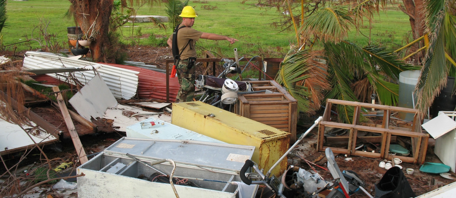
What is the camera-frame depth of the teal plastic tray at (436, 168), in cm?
444.9
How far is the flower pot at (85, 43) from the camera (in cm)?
803.1
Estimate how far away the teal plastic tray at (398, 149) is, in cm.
496.1
